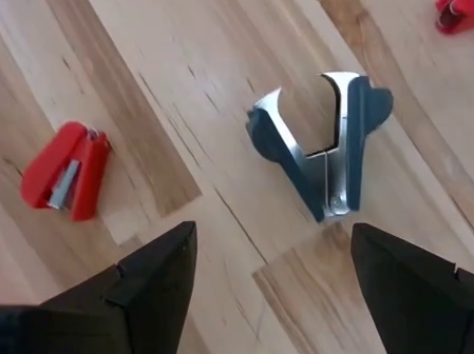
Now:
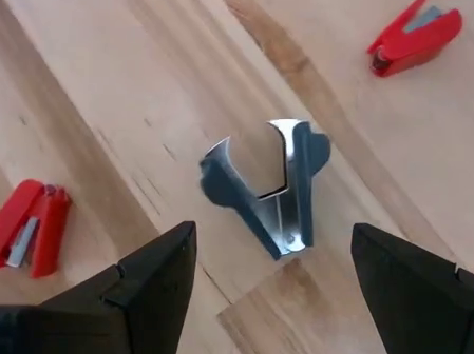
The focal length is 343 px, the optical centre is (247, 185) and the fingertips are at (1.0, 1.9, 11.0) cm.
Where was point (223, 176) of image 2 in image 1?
[271, 129]
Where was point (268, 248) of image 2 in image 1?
[311, 208]
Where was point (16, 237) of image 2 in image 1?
[57, 180]
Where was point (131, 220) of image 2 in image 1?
[169, 168]
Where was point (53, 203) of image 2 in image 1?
[94, 148]
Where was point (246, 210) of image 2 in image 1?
[291, 167]
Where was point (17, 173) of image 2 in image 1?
[58, 116]
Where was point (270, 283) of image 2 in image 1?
[308, 246]
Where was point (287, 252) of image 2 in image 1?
[331, 214]
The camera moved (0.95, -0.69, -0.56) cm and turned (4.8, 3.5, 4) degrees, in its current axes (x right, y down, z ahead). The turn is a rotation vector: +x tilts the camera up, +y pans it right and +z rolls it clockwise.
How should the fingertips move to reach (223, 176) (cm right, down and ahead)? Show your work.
In image 1: (271, 129)
Lens distortion: small
Corrected for the turn = (271, 129) rotated by (-4.8, -3.5, -4) degrees = (247, 157)
Parallax in x = 247 - 223 = 24 px
Pixels from centre = 247 - 247 = 0 px
Depth = (focal length * move right - pixels from centre * move ahead) / parallax = (343 * 0.95 - 0 * (-0.56)) / 24 = (325.85 - 0) / 24 = 325.85 / 24 = 13.6 cm
Right of the camera = (x - centre x) * depth / focal length = (223 - 247) * 13.6 / 343 = -1.0 cm
Down from the camera = (y - centre y) * depth / focal length = (176 - 185) * 13.6 / 343 = -0.4 cm
From the fingertips = (right, down, depth) - fingertips = (-1.0, -0.4, 13.6) - (1.0, 1.9, 11.0) = (-2.0, -2.3, 2.6) cm
Would closing now pinch that exact spot? no
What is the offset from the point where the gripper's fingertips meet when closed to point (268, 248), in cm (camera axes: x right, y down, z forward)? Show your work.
In image 1: (311, 208)
Lens distortion: small
Corrected for the turn = (311, 208) rotated by (-4.8, -3.5, -4) degrees = (292, 233)
Parallax in x = 292 - 268 = 24 px
Pixels from centre = 292 - 247 = 45 px
Depth = (focal length * move right - pixels from centre * move ahead) / parallax = (343 * 0.95 - 45 * (-0.56)) / 24 = (325.85 - (-25.2)) / 24 = 351.05 / 24 = 14.6 cm
Right of the camera = (x - centre x) * depth / focal length = (268 - 247) * 14.6 / 343 = 0.9 cm
Down from the camera = (y - centre y) * depth / focal length = (248 - 185) * 14.6 / 343 = 2.7 cm
From the fingertips = (right, down, depth) - fingertips = (0.9, 2.7, 14.6) - (1.0, 1.9, 11.0) = (-0.1, 0.8, 3.6) cm
Would closing now pinch that exact spot? no
